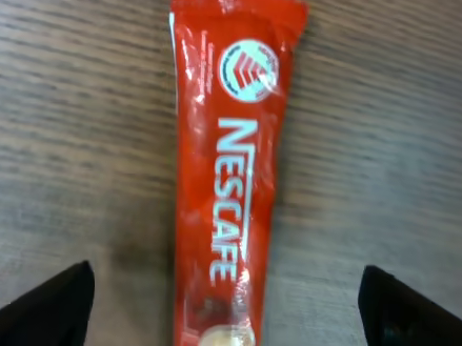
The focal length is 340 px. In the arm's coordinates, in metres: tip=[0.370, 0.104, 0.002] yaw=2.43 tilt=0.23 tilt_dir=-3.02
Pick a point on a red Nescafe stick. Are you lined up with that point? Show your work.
Red Nescafe stick: pixel (229, 167)
Going straight down, the gripper lands at: (224, 275)
Error right in the picture ≈ 0.002 m
Error up in the picture ≈ 0.032 m
Picture right, in the arm's axes = (cos(yaw), sin(yaw)) = (cos(2.43), sin(2.43)) = (-0.757, 0.653)
Picture up, in the arm's axes = (-sin(yaw), cos(yaw)) = (-0.653, -0.757)
Move = error right × picture right + error up × picture up = 0.002 × (-0.757, 0.653) + 0.032 × (-0.653, -0.757) = (-0.022, -0.023) m
Goal = tip + move = (0.370, 0.104) + (-0.022, -0.023) = (0.348, 0.081) m
Distance to move = √((-0.022)² + (-0.023)²) = 0.032 m
Lined up (within 0.02 m)? 0.032 ≥ 0.02, so no
